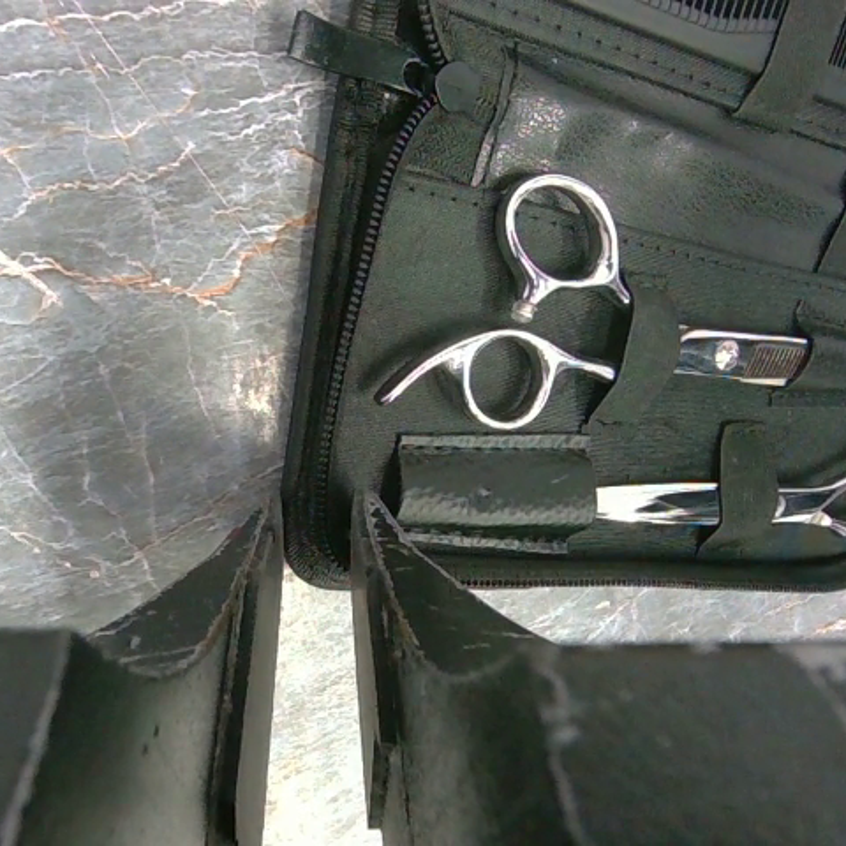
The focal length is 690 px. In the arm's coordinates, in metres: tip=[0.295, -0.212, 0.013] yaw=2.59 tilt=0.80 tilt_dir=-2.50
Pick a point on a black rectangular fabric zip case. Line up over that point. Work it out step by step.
Black rectangular fabric zip case: at (719, 122)
Where the gripper would land: (314, 510)
Gap right in the picture ≈ 0.103 m
Gap up in the picture ≈ 0.088 m
Picture right, in the arm's axes = (cos(yaw), sin(yaw)) = (cos(2.59), sin(2.59)) = (-0.852, 0.524)
Picture up, in the arm's axes = (-sin(yaw), cos(yaw)) = (-0.524, -0.852)
Move = gap right × picture right + gap up × picture up = 0.103 × (-0.852, 0.524) + 0.088 × (-0.524, -0.852) = (-0.134, -0.021) m
New position = tip + move = (0.295, -0.212) + (-0.134, -0.021) = (0.161, -0.233) m
Distance to move = √((-0.134)² + (-0.021)²) = 0.136 m
Already lined up (within 0.02 m)? 0.136 ≥ 0.02, so no
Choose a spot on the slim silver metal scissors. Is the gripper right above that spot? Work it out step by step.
Slim silver metal scissors: at (675, 503)
Where the gripper would land: (314, 510)
Gap right in the picture ≈ 0.104 m
Gap up in the picture ≈ -0.009 m
Picture right, in the arm's axes = (cos(yaw), sin(yaw)) = (cos(2.59), sin(2.59)) = (-0.852, 0.524)
Picture up, in the arm's axes = (-sin(yaw), cos(yaw)) = (-0.524, -0.852)
Move = gap right × picture right + gap up × picture up = 0.104 × (-0.852, 0.524) + (-0.009) × (-0.524, -0.852) = (-0.084, 0.062) m
New position = tip + move = (0.295, -0.212) + (-0.084, 0.062) = (0.211, -0.150) m
Distance to move = √((-0.084)² + 0.062²) = 0.104 m
Lined up (within 0.02 m)? 0.104 ≥ 0.02, so no
